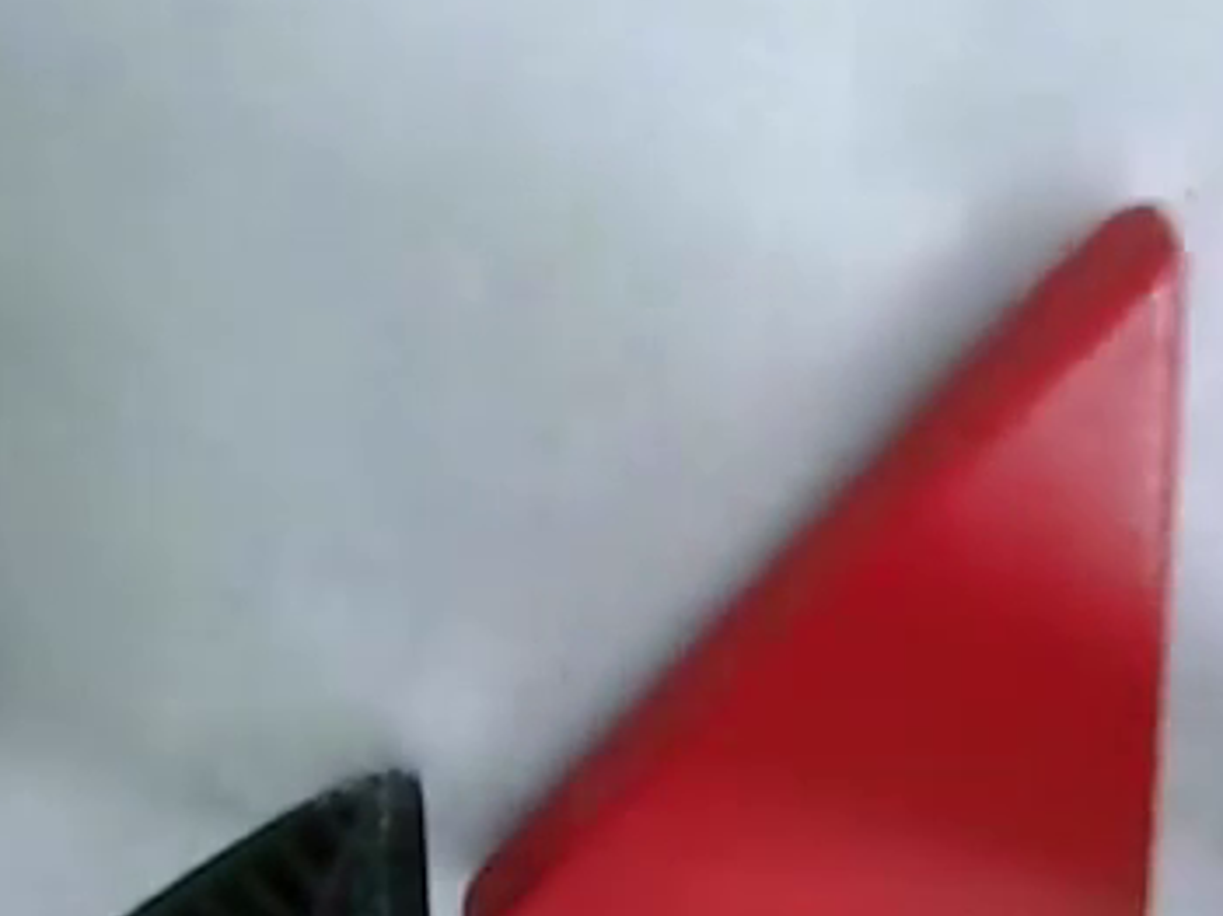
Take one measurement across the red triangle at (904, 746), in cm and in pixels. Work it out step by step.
Real size ≈ 3.9 cm
Opposite edges: (614, 727), (1158, 764)
Apparent size = √((1158 − 614)² + (764 − 727)²) = 545 px
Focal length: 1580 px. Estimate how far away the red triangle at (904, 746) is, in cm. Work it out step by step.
Depth = focal length × real size ÷ apparent size = 1580 × 3.9 ÷ 545 = 11.3 cm
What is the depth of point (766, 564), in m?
0.117
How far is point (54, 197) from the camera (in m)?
0.107
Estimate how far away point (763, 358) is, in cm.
11.0
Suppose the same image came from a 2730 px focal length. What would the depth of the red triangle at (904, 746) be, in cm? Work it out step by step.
Depth = focal length × real size ÷ apparent size = 2730 × 3.9 ÷ 545 = 19.5 cm
